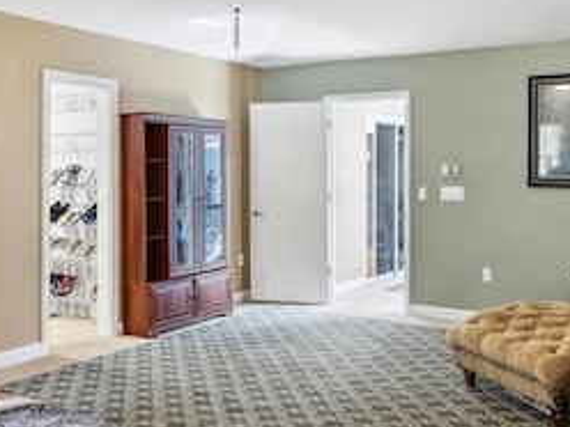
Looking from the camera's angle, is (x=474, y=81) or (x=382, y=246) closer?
(x=474, y=81)

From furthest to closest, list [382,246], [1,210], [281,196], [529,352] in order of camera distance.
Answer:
[382,246]
[281,196]
[1,210]
[529,352]

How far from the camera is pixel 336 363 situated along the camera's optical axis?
15.6 ft

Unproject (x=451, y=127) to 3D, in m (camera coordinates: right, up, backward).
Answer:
(1.52, 0.78, -5.98)

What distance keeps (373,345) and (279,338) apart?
772 mm

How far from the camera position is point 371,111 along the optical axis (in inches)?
310

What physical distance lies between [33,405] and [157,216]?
13.5ft

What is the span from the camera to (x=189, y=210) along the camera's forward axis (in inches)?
234

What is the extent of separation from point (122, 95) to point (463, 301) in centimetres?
347

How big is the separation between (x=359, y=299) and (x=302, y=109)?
6.86ft

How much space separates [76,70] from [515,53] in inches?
142

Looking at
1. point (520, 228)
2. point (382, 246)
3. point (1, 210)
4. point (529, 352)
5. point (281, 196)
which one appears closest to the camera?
point (529, 352)

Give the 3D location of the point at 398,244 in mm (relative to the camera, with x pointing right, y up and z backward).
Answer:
(1490, -389, -8677)

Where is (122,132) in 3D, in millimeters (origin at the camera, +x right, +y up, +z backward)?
(-1324, 683, -5613)

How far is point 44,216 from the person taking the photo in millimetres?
5058

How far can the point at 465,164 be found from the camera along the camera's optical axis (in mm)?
5923

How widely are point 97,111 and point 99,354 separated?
2022mm

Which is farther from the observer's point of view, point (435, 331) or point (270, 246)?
point (270, 246)

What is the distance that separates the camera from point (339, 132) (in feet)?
24.2

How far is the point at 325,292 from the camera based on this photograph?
6.71 meters

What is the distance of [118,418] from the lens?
12.2ft

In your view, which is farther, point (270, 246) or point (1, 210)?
point (270, 246)

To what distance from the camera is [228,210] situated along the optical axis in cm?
657
